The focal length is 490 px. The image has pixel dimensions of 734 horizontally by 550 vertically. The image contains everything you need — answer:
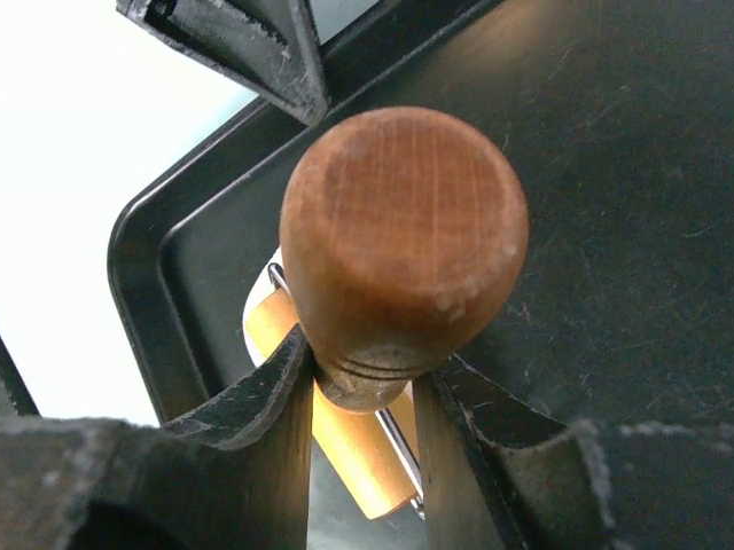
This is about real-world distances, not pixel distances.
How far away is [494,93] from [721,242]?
10.0cm

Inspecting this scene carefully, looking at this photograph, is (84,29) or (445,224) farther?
(84,29)

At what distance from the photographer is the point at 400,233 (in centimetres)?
6.7

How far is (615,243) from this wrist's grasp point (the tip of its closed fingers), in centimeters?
10.4

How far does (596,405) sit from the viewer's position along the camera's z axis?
0.188 metres

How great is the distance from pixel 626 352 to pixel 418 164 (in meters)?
0.150

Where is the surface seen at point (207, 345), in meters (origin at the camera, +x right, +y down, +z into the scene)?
(-0.087, 0.038, 0.269)

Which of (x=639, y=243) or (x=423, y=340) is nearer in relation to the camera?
(x=423, y=340)

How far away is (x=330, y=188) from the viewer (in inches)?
2.78

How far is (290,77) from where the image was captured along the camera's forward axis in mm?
205

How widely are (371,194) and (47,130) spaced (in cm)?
34.3

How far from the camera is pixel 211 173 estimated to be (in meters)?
0.252

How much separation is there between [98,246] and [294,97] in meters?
0.176

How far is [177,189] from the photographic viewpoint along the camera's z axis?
25.6cm

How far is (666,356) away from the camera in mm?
177

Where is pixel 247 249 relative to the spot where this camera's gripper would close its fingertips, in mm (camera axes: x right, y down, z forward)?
(-62, -31, 107)

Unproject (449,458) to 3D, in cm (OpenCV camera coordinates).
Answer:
(0.6, 1.2, 3.3)

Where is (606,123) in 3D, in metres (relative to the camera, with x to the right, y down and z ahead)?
(0.090, -0.057, 0.184)

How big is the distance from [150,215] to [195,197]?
28 mm

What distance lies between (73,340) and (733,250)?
0.354 meters

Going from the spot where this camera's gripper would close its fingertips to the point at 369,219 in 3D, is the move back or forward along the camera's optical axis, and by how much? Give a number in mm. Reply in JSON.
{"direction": "back", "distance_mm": 81}

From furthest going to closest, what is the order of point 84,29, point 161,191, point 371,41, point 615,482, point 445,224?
point 84,29, point 161,191, point 371,41, point 445,224, point 615,482

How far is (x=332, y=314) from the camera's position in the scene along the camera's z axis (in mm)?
71

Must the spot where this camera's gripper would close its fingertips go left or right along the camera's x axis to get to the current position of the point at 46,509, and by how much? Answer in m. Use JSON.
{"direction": "left", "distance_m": 0.020}

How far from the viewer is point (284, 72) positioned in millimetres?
204

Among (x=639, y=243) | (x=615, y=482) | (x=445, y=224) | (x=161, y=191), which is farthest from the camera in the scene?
(x=161, y=191)

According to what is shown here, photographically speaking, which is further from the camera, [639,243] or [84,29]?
[84,29]
